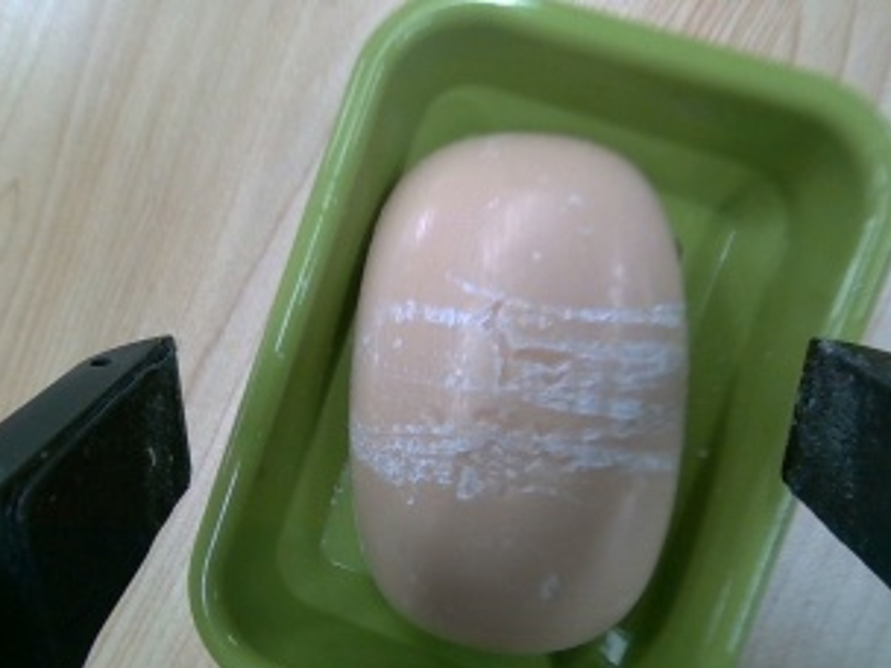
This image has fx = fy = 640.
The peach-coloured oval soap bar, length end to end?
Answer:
8.9 cm, roughly.
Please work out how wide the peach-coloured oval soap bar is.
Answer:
The peach-coloured oval soap bar: about 5.5 cm.
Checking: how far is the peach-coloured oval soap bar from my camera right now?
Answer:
Around 10.0 cm.
